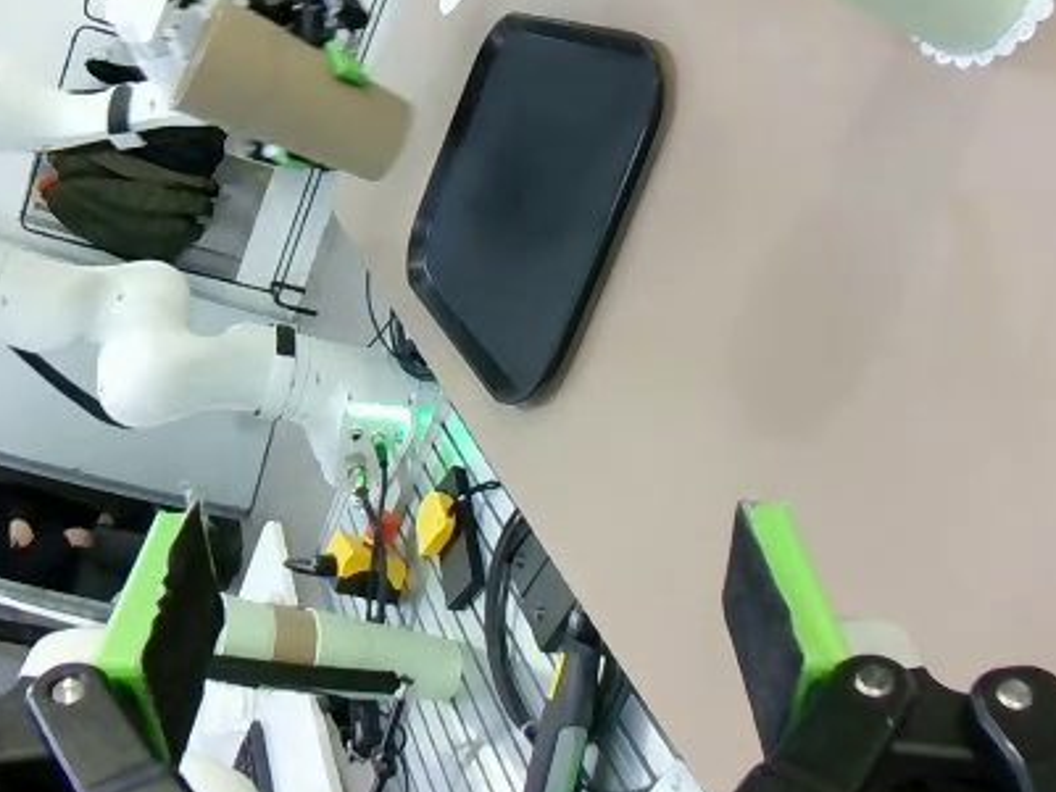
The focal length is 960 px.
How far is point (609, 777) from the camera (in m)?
0.648
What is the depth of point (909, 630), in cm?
31.2
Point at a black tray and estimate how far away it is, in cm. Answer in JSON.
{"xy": [528, 203], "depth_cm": 71.5}
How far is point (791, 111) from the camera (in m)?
0.464
